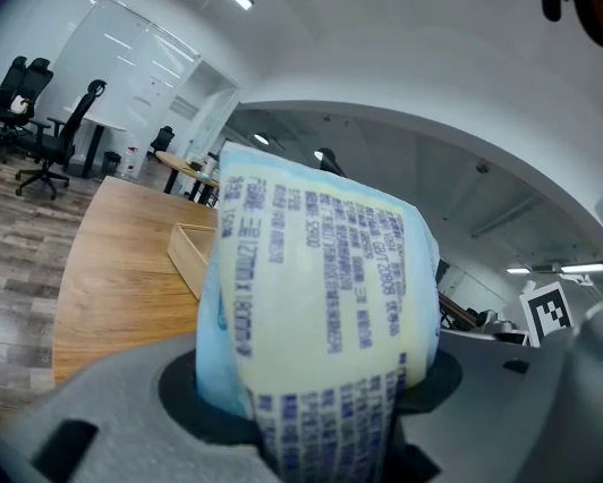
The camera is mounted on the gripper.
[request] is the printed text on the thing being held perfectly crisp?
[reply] no, the printing looks a bit smudgy and blurred, so the small characters are hard to read.
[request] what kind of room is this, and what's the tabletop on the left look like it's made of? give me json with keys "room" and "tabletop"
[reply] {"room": "office", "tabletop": "wood"}
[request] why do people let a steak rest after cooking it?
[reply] resting helps the meat hold on to its juices, so less runs out when you cut it.
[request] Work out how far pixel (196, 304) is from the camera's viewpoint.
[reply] Pixel (196, 304) lies at roughly 290 mm from the camera.
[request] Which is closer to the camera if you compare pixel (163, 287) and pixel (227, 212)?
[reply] Of the two, pixel (163, 287) and pixel (227, 212), the one nearest the camera is pixel (227, 212).
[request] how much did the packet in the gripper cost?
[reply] i can't tell what it cost from the photo.
